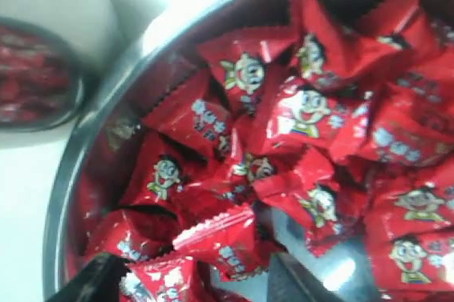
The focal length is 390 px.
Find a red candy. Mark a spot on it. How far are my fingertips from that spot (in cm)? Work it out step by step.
Where the fingertips would meet: pixel (194, 280), depth ~ 12.0 cm
Red candy: pixel (239, 55), depth ~ 11.9 cm
Ahead = object depth - fingertip depth = 11.9 - 12.0 = -0.1 cm
Right of the fingertips ~ 1.4 cm
Down from the fingertips ~ -6.8 cm
Total distance = sqrt(ahead**2 + right**2 + down**2) = sqrt((-0.1)**2 + 1.4**2 + (-6.8)**2) = 6.9 cm
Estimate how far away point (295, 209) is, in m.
0.123
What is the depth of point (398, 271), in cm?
12.8
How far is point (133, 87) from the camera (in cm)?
12.4
